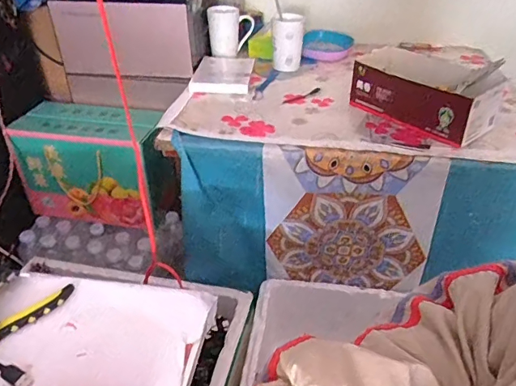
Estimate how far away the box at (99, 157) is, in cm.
110.2
